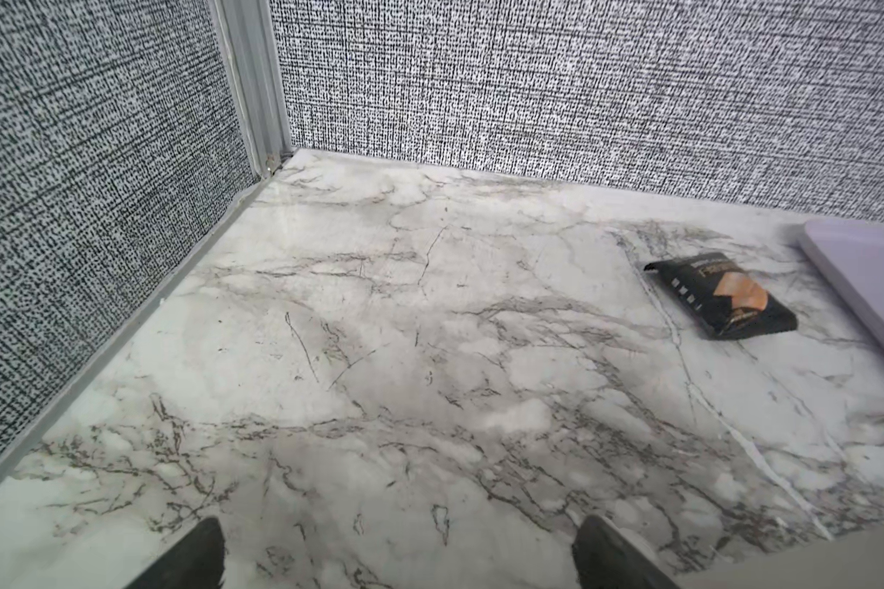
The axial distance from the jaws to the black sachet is 5.8 inches.
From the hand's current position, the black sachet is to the right.
